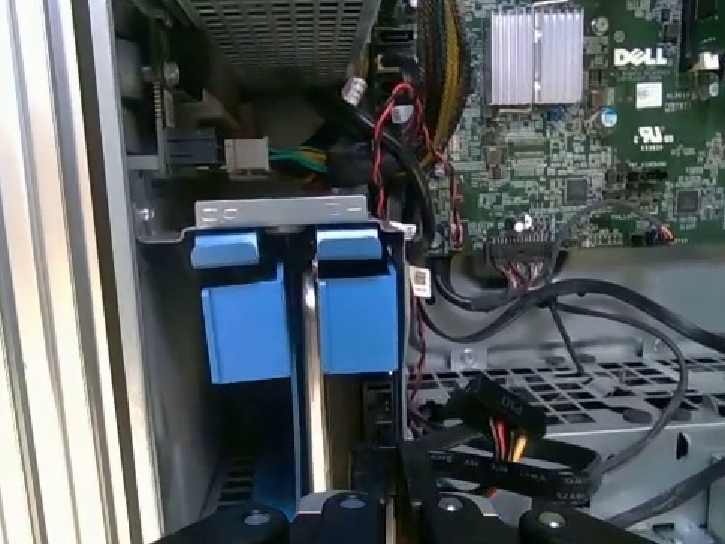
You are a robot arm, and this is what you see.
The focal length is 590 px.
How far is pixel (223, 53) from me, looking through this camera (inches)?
8.0 inches
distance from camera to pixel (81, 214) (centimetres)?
30.3 centimetres
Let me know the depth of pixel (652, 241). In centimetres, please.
29.7 centimetres
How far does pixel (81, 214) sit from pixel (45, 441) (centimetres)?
12.8 centimetres
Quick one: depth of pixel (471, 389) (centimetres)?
18.5 centimetres
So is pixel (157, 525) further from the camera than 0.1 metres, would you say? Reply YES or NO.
YES
